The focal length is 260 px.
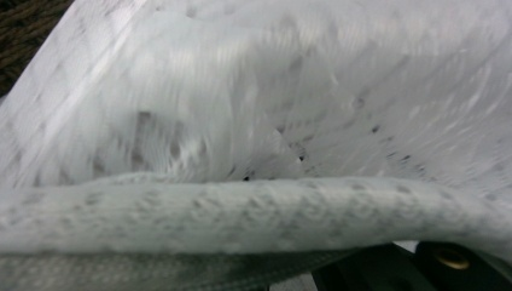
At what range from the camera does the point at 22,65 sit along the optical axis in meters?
0.172

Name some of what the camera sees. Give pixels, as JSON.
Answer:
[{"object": "bag", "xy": [254, 212]}]
